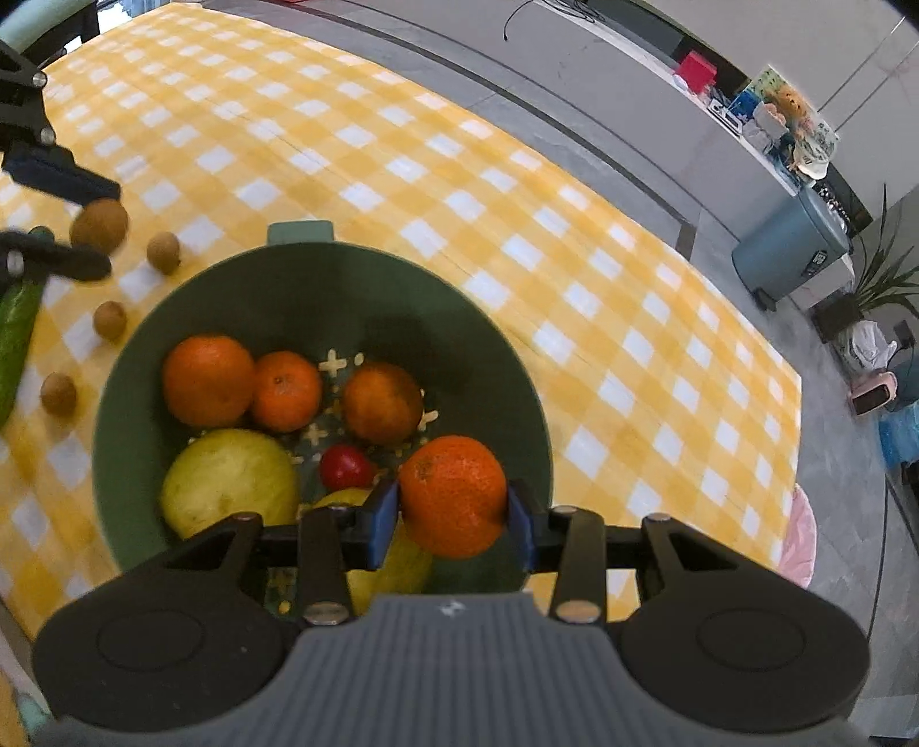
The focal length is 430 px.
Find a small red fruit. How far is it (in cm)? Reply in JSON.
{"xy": [345, 467], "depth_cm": 21.1}
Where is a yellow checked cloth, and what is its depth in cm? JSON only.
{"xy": [436, 172], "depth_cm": 34.4}
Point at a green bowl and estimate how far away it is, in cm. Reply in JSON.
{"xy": [322, 270], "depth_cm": 19.8}
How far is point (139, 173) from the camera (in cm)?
26.0
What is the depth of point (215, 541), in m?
0.07
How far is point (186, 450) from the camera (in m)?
0.17
